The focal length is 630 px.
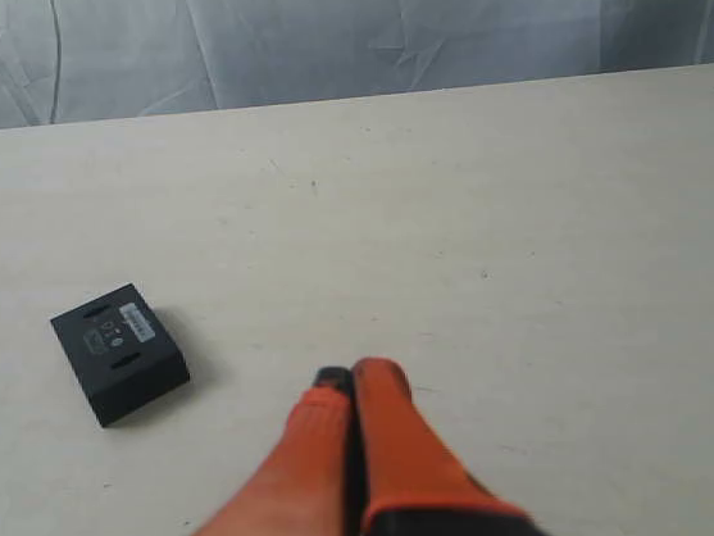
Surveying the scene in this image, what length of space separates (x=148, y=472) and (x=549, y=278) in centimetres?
26.9

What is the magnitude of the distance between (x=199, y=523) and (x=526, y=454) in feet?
0.528

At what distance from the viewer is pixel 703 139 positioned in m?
0.551

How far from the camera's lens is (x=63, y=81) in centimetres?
86.0

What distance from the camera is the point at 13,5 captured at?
0.800 m

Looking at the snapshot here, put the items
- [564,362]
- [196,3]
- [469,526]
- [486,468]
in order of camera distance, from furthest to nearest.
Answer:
[196,3]
[564,362]
[486,468]
[469,526]

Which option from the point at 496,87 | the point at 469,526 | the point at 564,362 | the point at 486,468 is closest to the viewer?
the point at 469,526

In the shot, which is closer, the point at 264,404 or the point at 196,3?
the point at 264,404

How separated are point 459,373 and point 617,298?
0.389 ft

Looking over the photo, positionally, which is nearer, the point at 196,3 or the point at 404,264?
the point at 404,264

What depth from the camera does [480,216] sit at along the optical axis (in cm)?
48.6

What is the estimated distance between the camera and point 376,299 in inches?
16.46

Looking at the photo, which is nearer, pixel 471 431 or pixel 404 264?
pixel 471 431

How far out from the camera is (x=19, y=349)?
0.407 metres

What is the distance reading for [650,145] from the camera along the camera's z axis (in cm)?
55.1

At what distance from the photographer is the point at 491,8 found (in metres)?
0.735

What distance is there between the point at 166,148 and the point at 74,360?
317 mm

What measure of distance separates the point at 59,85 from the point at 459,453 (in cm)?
79.0

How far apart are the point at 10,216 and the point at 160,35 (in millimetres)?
370

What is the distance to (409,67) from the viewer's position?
791 mm

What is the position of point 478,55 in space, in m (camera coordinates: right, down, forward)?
(0.150, -0.261, 0.772)

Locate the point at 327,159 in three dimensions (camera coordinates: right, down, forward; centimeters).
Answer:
(-2.7, -10.0, 58.0)

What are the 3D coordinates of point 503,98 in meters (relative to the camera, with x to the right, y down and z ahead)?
(0.151, -0.176, 0.652)
